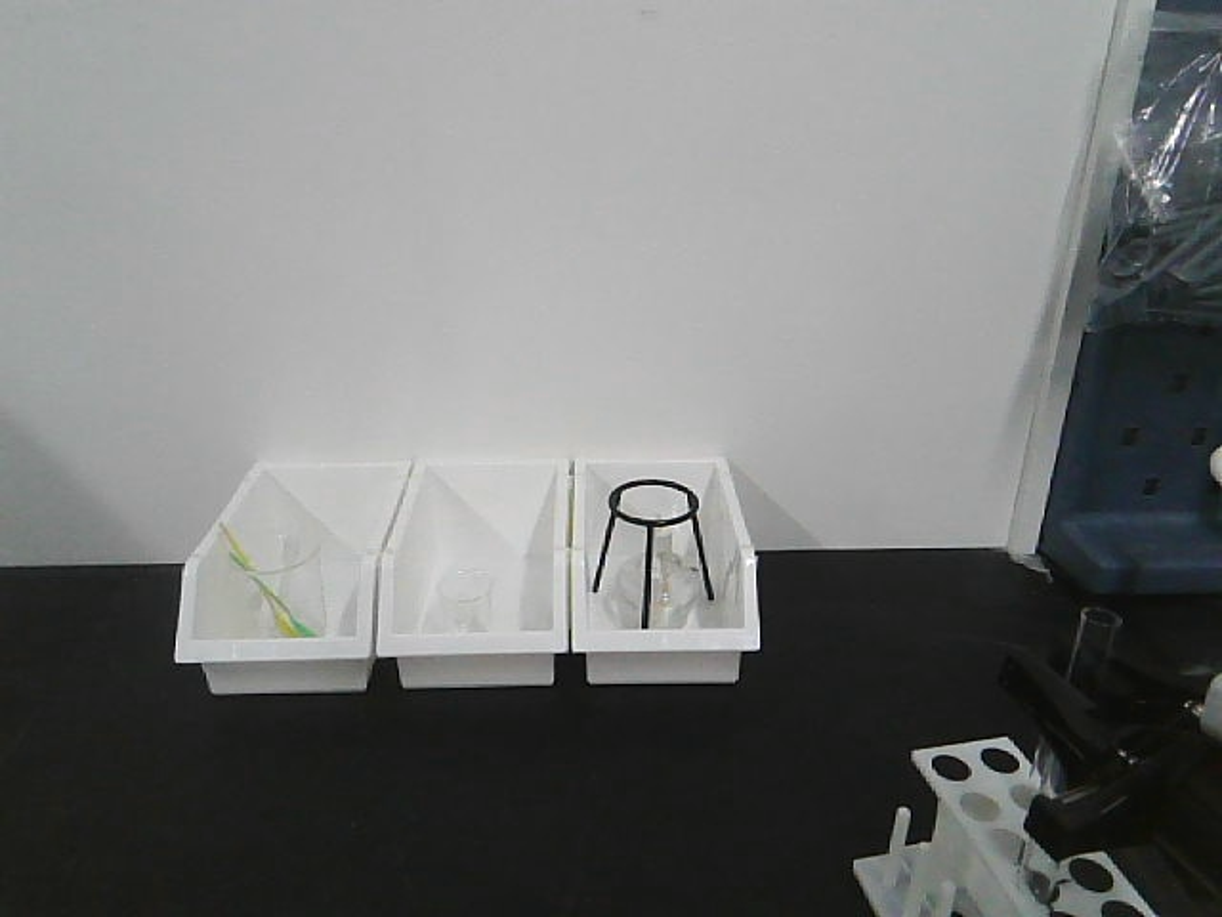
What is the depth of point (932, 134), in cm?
83.8
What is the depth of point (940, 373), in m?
0.93
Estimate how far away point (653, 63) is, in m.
0.80
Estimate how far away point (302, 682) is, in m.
0.79
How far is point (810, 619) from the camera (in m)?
0.89
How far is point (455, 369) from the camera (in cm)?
90.6
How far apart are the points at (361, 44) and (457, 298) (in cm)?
22.7
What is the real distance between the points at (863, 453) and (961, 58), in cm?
37.1
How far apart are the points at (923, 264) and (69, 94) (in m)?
0.77
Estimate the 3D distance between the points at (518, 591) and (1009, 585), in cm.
49.4
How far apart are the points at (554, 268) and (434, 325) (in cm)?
12.6
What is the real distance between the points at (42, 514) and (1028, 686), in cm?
92.1
